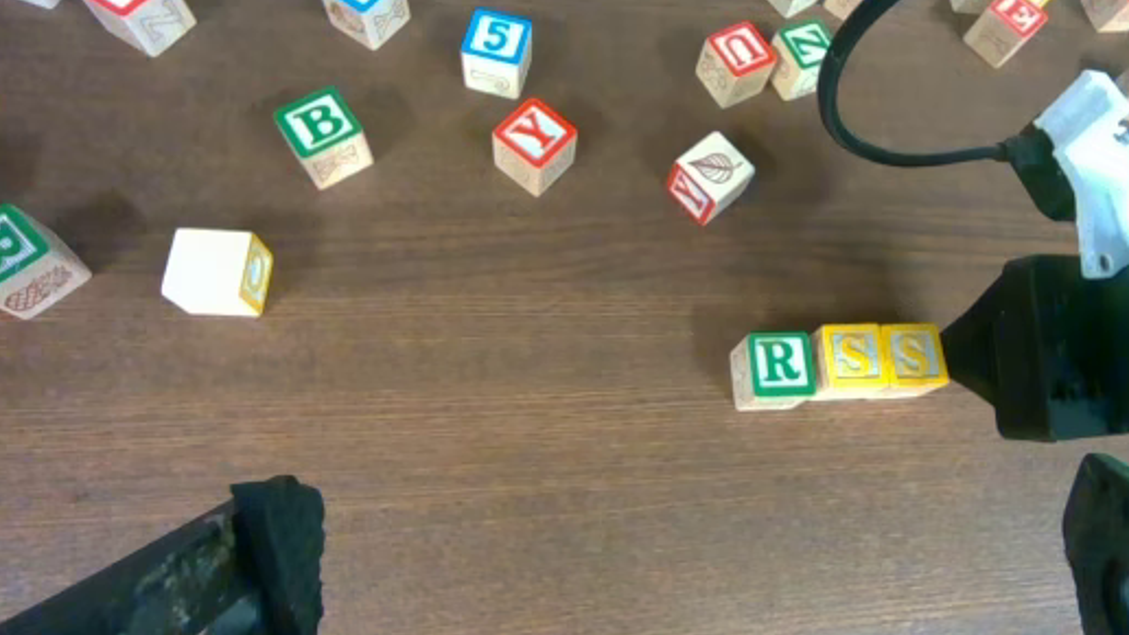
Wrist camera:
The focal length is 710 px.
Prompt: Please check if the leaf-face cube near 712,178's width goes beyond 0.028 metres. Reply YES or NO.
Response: YES

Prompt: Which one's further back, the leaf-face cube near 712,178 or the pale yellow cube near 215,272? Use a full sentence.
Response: Measured from the camera, the farther of the leaf-face cube near 712,178 and the pale yellow cube near 215,272 is the leaf-face cube.

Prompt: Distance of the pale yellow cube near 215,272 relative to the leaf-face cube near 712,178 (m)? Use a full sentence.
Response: The actual distance between the leaf-face cube near 712,178 and the pale yellow cube near 215,272 is close to 0.22 metres.

